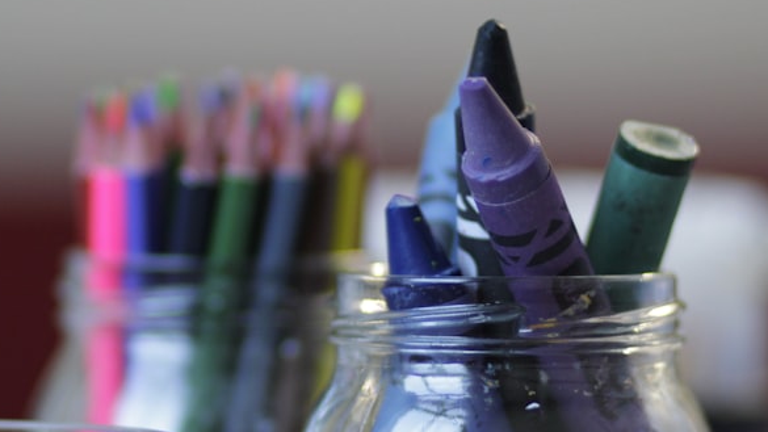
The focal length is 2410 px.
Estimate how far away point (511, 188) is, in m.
0.402
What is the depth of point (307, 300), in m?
0.535
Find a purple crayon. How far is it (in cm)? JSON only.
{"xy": [558, 251], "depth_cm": 41.5}
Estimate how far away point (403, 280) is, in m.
0.421
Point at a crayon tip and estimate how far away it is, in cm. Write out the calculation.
Location: (494, 138)
Edge pixels: (464, 80), (523, 189)
Apparent size = √((523 - 464)² + (189 - 80)²) = 124 px
Real size ≈ 2.1 cm
Distance = focal length × real size / apparent size = 2410 × 2.1 / 124 = 40.8 cm
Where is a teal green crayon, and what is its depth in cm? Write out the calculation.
Location: (640, 197)
Edge pixels: (611, 275), (663, 125)
Apparent size = √((663 - 611)² + (275 - 125)²) = 159 px
Real size ≈ 2.9 cm
Distance = focal length × real size / apparent size = 2410 × 2.9 / 159 = 44.0 cm
